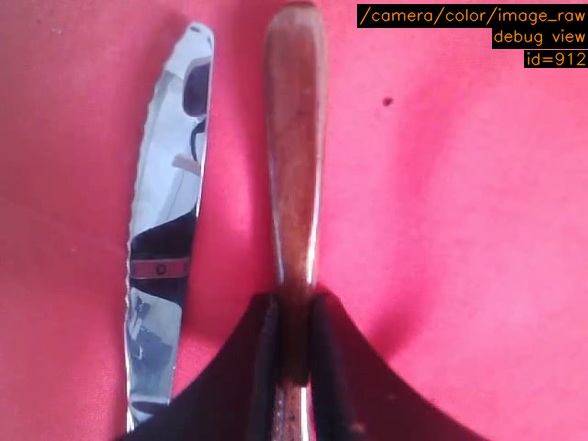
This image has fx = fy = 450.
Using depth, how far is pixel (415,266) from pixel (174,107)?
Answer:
7.0 cm
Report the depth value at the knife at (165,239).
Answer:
11.2 cm
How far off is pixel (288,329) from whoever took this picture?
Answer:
10.9 cm
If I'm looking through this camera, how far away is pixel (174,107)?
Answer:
10.5 cm
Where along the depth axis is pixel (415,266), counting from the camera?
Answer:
11.4 cm
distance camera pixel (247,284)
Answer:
11.5 cm
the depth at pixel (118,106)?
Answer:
10.5 cm
